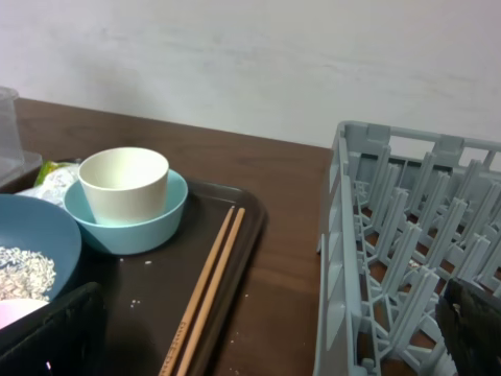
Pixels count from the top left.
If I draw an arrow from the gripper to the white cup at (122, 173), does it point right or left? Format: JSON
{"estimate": "left"}
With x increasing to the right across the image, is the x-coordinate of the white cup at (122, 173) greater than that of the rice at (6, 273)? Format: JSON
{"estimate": "yes"}
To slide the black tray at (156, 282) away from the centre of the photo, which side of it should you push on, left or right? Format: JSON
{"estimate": "right"}
